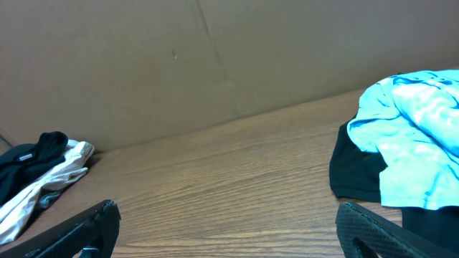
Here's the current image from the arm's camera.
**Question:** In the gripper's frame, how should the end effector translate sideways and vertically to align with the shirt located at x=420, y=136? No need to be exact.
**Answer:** 11 inches to the right, then 3 inches down

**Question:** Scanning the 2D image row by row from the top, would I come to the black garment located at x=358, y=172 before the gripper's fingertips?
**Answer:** yes

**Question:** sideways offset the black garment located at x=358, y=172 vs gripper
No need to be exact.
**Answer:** 7 inches to the right

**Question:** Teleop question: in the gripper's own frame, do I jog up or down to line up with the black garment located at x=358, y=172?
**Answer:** down

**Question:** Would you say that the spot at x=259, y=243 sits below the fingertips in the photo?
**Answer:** yes

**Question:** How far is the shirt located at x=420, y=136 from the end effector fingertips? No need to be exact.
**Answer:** about 14 inches

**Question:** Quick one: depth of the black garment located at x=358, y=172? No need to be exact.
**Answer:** about 13 inches

